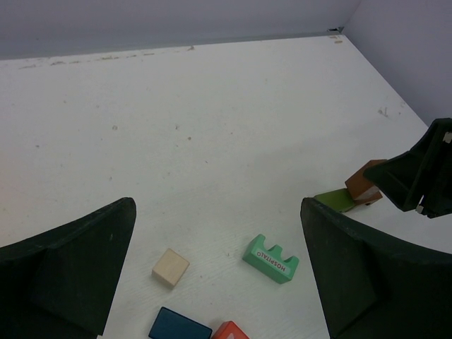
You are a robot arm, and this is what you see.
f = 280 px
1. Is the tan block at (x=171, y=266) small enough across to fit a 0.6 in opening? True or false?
false
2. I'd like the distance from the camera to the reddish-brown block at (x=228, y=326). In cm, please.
about 27.9 cm
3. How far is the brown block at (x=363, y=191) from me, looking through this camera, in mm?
about 377 mm
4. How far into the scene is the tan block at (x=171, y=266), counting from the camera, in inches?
about 11.6 in
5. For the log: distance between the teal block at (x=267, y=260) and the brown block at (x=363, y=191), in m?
about 0.167 m
